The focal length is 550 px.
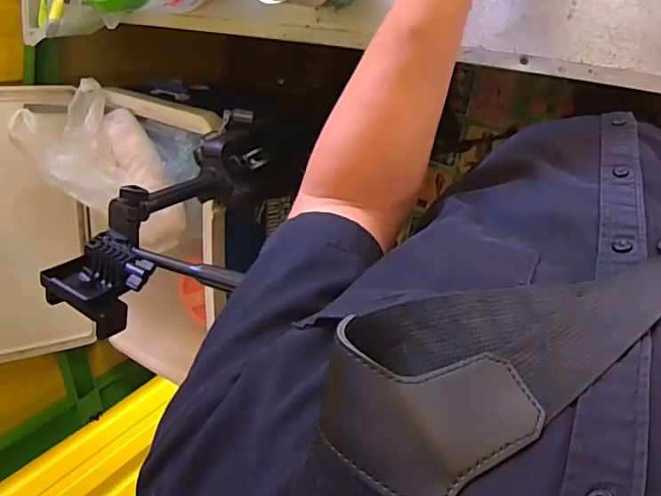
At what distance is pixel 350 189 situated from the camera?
37.5 centimetres

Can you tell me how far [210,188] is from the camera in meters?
0.560

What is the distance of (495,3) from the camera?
0.446 metres

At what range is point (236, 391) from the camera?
0.856 feet

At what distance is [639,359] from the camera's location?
20.4 centimetres

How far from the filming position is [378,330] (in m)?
0.244

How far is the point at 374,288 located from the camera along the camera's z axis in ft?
0.935

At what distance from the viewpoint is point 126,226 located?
1.488 ft

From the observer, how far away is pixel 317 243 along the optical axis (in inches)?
14.16
